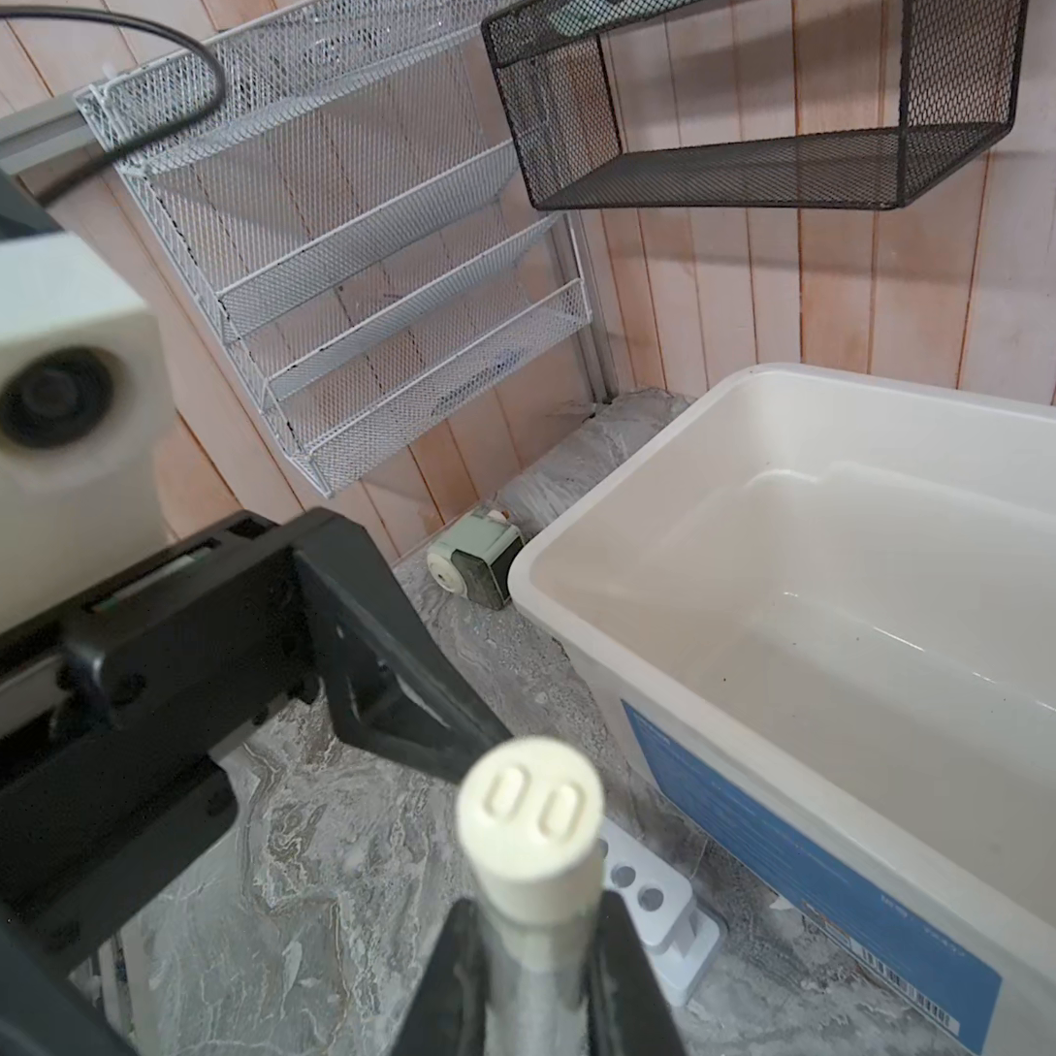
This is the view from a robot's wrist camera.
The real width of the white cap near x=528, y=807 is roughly 0.014 m.
